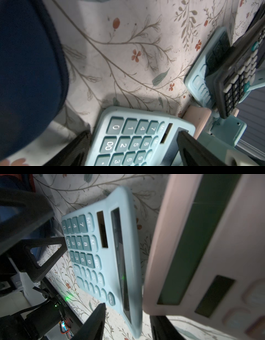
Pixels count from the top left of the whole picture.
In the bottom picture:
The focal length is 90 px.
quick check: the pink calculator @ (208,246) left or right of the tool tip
Right
